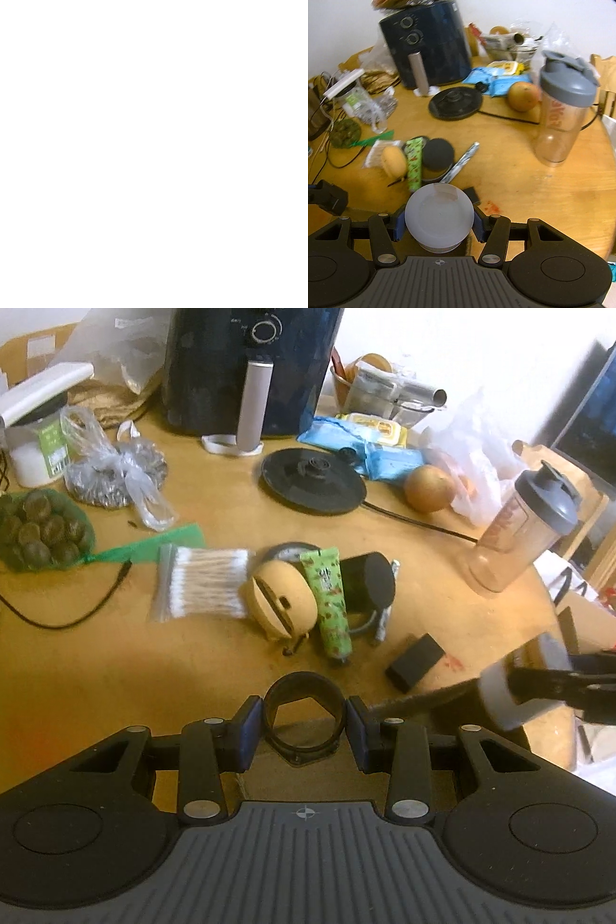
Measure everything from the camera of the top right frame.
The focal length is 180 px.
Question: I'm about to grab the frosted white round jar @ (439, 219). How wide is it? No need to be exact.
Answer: Just about 5 cm.

